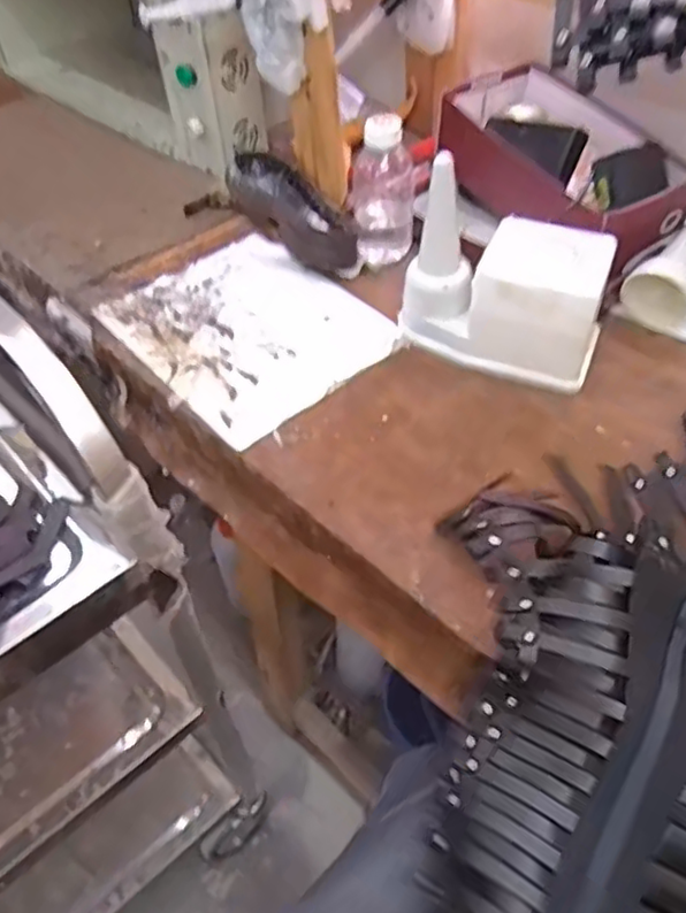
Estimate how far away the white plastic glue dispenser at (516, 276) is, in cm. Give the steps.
Edge pixels: (405, 273), (600, 327)
True size across the line of sight ≈ 19.9 cm
Size in the image = sqrt((600 - 405)^2 + (327 - 273)^2) = 202 px
Focal length ≈ 720 px
Distance = focal length * true size / size in the image = 720 * 19.9 / 202 = 70.9 cm
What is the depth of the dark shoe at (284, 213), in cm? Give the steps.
Edge pixels: (233, 160), (355, 265)
True size across the line of sight ≈ 20.4 cm
Size in the image = sqrt((355 - 233)^2 + (265 - 160)^2) = 161 px
Distance = focal length * true size / size in the image = 720 * 20.4 / 161 = 91.2 cm
